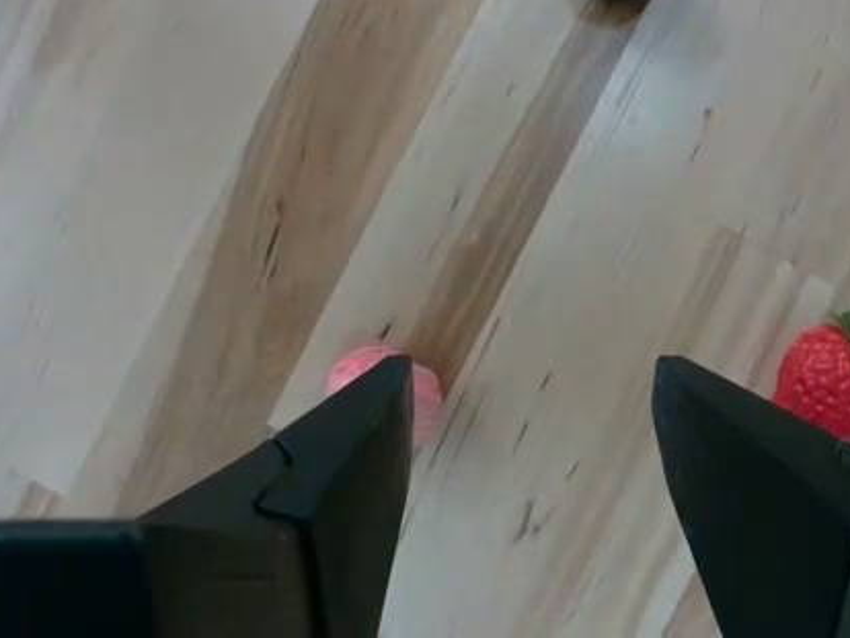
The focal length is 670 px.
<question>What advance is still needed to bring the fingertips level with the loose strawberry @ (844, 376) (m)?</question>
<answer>0.053</answer>
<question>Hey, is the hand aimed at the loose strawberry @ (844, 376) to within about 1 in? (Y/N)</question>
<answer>N</answer>
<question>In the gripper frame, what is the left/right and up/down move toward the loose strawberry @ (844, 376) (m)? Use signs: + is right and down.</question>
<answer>[0.081, 0.026]</answer>
